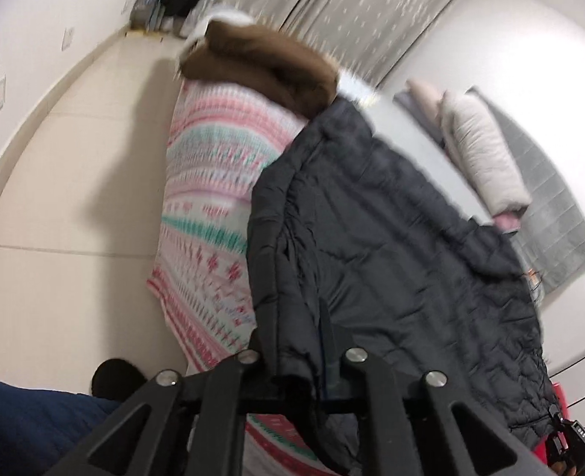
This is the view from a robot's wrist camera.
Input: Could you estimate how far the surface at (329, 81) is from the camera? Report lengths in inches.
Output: About 14.4 inches.
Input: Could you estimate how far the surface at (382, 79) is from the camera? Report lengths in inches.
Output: About 106.6 inches.
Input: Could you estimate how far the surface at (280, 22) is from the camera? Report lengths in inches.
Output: About 70.2 inches.
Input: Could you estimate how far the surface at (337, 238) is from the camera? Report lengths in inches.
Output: About 10.3 inches.
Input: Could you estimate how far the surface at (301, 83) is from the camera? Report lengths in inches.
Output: About 14.7 inches.
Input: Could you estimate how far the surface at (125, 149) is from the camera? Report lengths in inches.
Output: About 29.0 inches.
